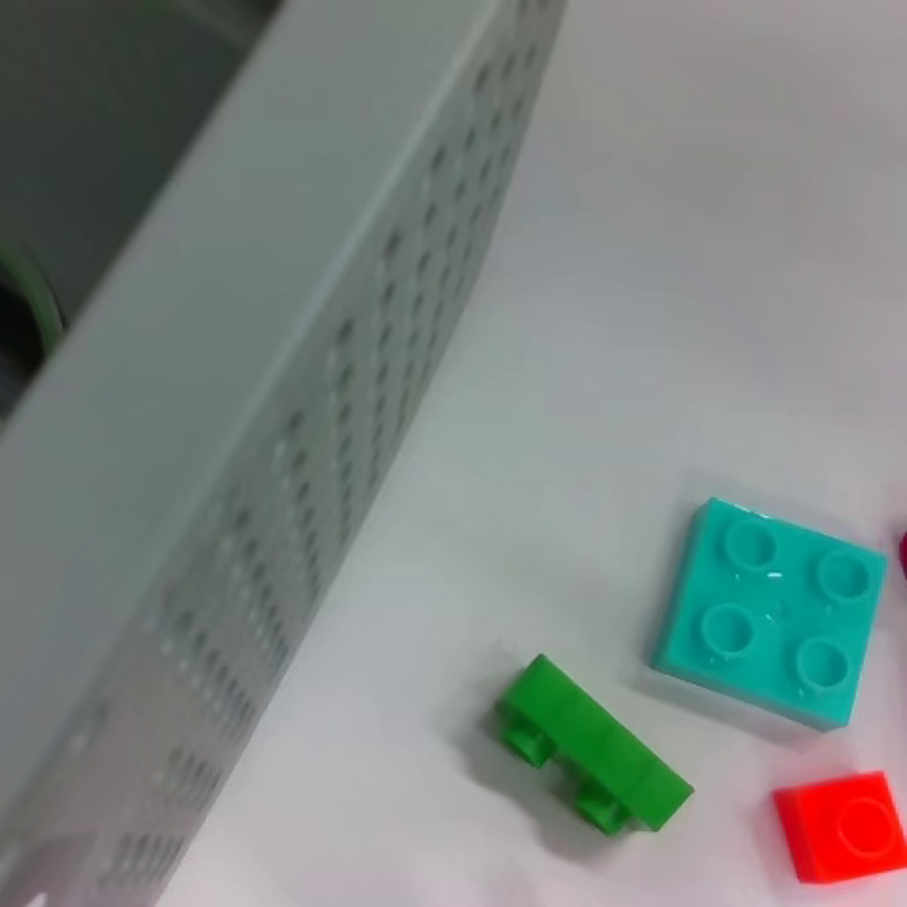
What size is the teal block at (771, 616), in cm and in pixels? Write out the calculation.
True size ≈ 3.2 cm
Opposite edges: (745, 700), (800, 527)
Size in the image = √((800 − 745)² + (700 − 527)²) = 182 px
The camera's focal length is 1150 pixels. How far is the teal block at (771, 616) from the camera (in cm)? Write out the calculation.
Depth = focal length × true size ÷ size in the image = 1150 × 3.2 ÷ 182 = 20.2 cm
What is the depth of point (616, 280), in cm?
22.9
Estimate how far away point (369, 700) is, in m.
0.206
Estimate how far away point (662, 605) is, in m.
0.209
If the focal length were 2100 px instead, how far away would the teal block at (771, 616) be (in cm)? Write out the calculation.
Depth = focal length × true size ÷ size in the image = 2100 × 3.2 ÷ 182 = 36.9 cm
